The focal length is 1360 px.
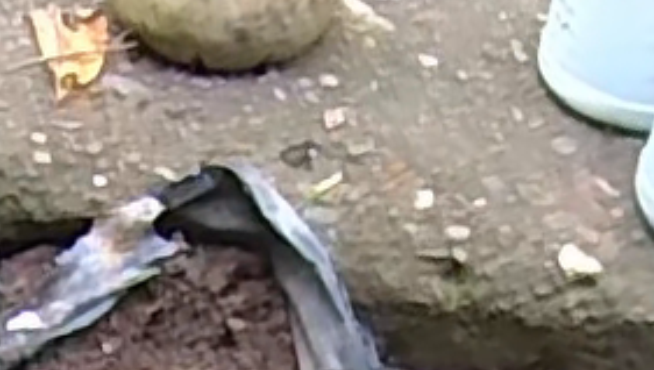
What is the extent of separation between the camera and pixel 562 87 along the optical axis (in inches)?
44.01

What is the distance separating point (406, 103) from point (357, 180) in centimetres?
11.2

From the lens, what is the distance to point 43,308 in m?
0.84

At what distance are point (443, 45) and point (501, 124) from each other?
4.24 inches

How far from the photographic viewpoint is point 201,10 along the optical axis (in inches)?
39.82

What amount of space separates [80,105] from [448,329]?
0.32m

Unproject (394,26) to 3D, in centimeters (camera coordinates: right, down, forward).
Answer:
(5.8, -13.6, 117.3)

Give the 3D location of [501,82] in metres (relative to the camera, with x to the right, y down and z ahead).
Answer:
(0.145, -0.085, 1.142)

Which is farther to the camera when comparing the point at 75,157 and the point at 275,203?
the point at 75,157

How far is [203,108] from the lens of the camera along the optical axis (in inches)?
40.92

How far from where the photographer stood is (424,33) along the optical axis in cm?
118.0

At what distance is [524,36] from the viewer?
1.19 m

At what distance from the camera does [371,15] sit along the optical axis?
1.18m

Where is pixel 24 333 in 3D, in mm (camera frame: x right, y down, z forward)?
(-185, 91, 828)

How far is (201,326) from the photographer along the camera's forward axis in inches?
35.36

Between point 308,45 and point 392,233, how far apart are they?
0.672 feet

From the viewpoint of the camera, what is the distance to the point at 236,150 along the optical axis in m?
1.01

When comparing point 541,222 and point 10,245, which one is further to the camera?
point 541,222

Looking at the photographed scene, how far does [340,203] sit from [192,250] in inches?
5.29

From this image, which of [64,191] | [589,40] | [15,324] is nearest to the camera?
[15,324]

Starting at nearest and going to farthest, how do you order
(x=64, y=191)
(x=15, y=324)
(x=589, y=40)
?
(x=15, y=324) < (x=64, y=191) < (x=589, y=40)

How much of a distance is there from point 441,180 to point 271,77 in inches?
6.29

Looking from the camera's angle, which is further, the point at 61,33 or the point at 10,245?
the point at 61,33
